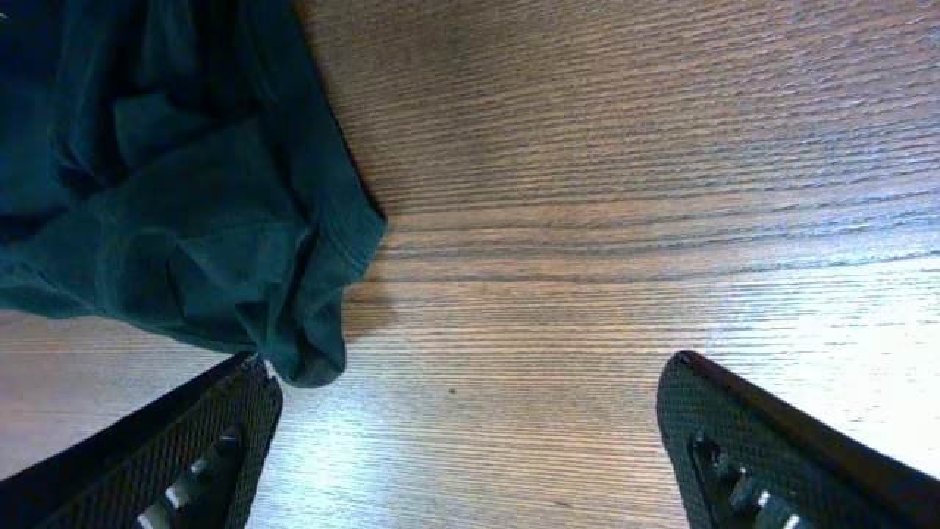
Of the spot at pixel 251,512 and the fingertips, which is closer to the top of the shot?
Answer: the fingertips
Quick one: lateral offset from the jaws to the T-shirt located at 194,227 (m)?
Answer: left by 0.099 meters
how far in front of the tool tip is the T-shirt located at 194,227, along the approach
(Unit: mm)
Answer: approximately 89 millimeters
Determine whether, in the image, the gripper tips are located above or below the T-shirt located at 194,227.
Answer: below
